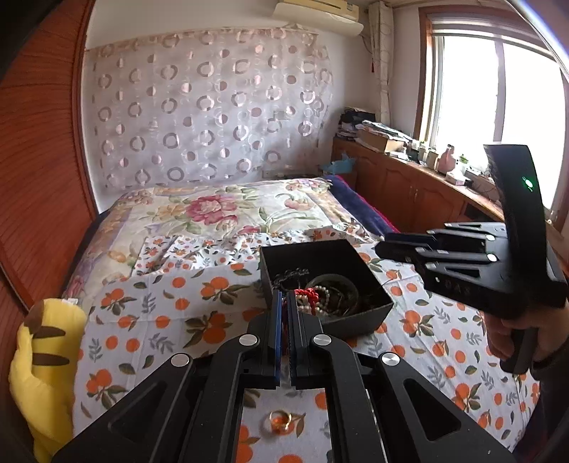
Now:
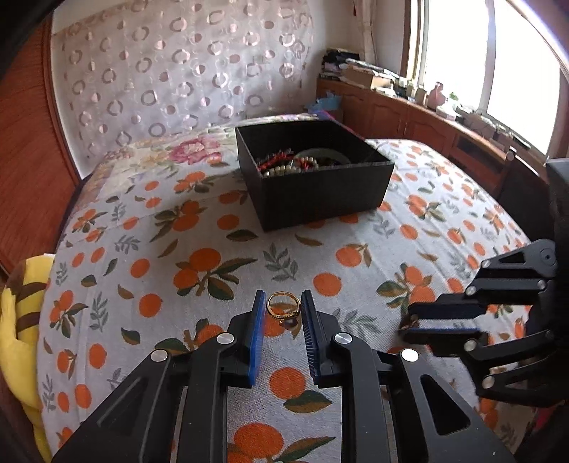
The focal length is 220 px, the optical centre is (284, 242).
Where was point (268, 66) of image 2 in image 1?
[287, 123]
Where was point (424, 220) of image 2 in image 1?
[413, 338]
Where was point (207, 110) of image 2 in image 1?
[226, 161]
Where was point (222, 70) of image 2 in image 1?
[243, 122]
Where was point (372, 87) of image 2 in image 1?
[386, 151]
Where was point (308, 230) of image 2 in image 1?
hidden
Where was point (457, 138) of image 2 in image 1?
[465, 206]
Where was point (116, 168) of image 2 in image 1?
[134, 213]
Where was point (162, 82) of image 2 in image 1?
[185, 126]
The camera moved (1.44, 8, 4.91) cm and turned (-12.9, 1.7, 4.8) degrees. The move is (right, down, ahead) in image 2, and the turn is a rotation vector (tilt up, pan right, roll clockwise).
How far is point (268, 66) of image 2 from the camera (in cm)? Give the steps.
In image 1: (287, 123)
Lens distortion: too large to triangulate
Estimated depth ≈ 149.3 cm
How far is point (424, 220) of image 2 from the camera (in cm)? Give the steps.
In image 1: (413, 338)
Lens distortion: too large to triangulate
Estimated depth ≈ 20.8 cm
